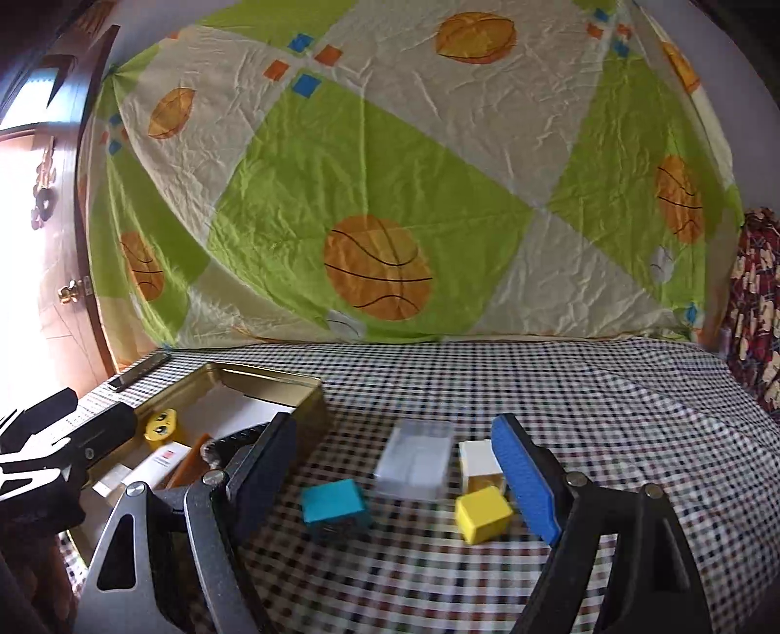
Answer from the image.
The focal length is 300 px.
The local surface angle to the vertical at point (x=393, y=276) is 0 degrees.
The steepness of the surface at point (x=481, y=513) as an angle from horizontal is 0 degrees.
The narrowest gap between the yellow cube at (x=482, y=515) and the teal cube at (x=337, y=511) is 5.8 cm.
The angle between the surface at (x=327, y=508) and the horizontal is 1 degree.
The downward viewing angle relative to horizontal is 18 degrees.
